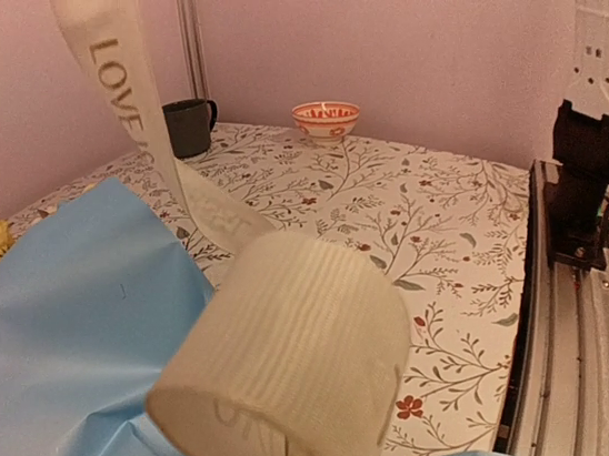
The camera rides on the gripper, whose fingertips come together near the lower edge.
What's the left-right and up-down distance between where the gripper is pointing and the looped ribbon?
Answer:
left 0.1 cm, up 4.2 cm
